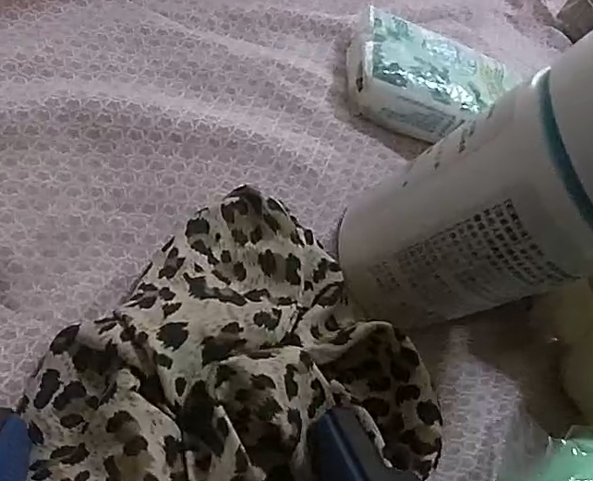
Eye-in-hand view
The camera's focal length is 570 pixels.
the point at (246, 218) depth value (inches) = 5.7
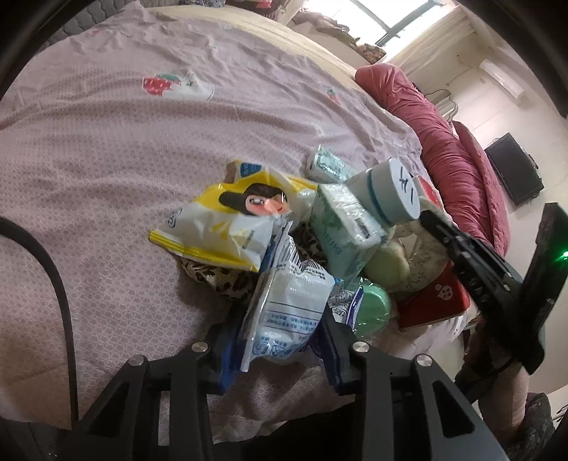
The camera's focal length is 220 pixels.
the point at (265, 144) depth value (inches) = 8.2
